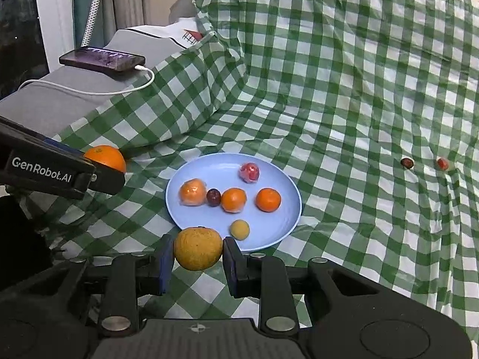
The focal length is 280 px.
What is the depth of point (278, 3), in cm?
60.8
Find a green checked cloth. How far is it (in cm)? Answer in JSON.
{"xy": [331, 67], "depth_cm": 60.2}
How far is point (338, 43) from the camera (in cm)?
56.7
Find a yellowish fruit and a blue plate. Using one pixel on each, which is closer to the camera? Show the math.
Yellowish fruit: pixel (198, 246), depth ~ 13.4 cm
Blue plate: pixel (219, 168), depth ~ 47.5 cm
Depths: 13.4 < 47.5
Closer to the camera: yellowish fruit
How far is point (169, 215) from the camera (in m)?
0.40
